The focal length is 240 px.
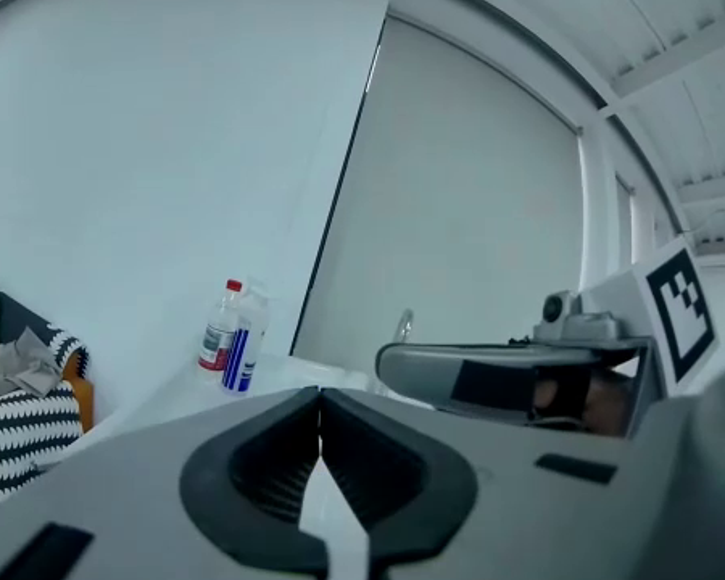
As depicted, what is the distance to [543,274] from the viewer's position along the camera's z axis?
1.22m

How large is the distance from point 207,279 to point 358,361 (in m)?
0.62

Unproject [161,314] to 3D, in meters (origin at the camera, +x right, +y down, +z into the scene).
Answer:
(-0.565, 0.084, 0.551)

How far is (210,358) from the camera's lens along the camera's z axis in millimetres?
438

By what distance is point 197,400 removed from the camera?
14.34 inches

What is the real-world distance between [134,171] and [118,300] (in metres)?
0.41

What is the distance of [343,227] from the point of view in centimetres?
88.1

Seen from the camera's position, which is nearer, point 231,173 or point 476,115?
point 231,173

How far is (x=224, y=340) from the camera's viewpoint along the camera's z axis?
44.5cm

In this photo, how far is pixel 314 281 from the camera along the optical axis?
0.86m

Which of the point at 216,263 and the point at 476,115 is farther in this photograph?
the point at 476,115

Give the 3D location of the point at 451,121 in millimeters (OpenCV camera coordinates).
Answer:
(457, -788, 1005)

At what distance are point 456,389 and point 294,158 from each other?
72.0 cm

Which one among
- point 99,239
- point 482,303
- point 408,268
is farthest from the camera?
point 482,303

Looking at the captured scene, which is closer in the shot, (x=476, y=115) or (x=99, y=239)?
(x=99, y=239)

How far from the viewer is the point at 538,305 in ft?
4.00

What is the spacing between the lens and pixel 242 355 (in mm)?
440

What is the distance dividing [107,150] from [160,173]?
0.842ft

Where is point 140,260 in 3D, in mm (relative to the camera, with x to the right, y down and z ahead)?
(-634, -76, 523)

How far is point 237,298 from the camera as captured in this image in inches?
18.26

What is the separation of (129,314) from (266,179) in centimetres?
58.4

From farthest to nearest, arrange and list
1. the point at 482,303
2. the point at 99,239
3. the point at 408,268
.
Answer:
the point at 482,303
the point at 408,268
the point at 99,239

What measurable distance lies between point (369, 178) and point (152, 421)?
967 mm
